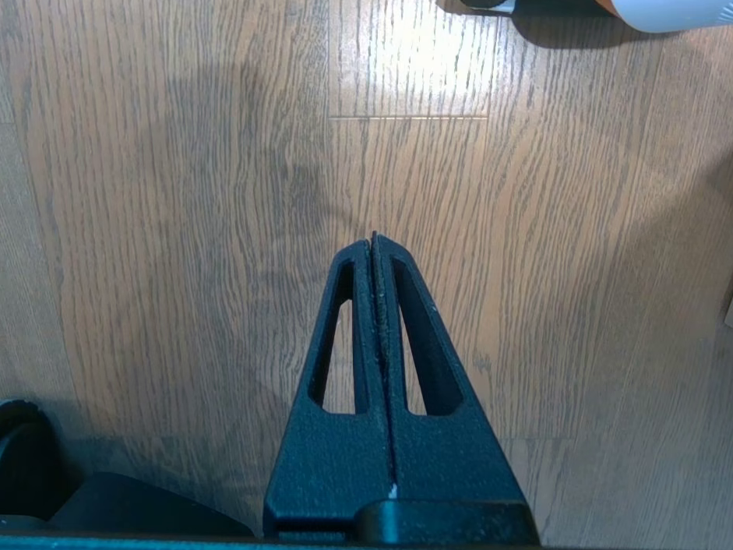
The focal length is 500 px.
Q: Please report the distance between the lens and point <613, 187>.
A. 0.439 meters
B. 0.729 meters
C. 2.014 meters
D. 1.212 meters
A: A
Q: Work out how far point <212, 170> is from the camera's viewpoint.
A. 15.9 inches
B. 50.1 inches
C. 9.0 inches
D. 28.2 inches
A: A
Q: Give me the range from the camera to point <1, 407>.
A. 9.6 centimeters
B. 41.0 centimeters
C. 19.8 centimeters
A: B
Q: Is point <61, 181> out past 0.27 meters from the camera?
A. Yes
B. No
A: A
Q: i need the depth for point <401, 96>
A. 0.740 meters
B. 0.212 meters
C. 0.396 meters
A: C
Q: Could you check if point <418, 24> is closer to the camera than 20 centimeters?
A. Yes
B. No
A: B
